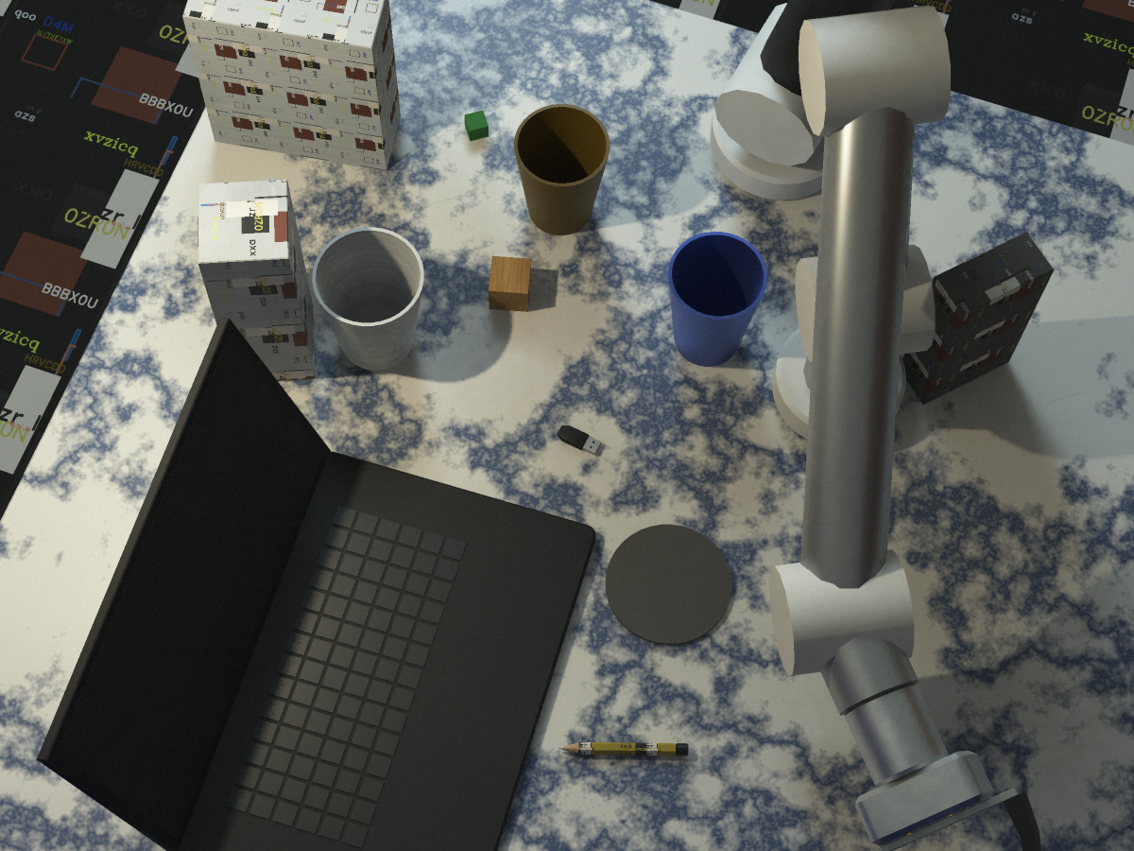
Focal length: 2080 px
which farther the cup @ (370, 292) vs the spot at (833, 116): The cup @ (370, 292)
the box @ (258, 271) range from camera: 1.60 metres
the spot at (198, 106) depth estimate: 2.84 metres
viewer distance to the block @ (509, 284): 1.78 metres
